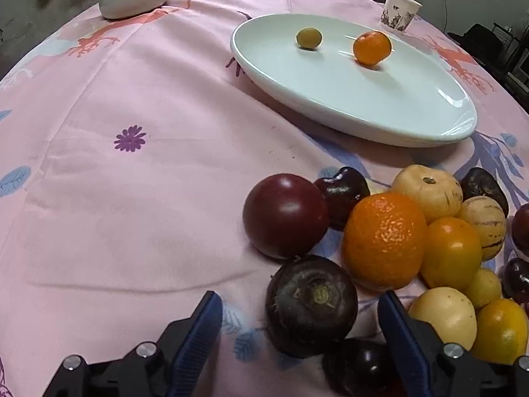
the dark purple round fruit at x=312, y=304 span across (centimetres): 4
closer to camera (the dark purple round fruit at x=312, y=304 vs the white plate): dark purple round fruit
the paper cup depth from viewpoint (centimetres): 38
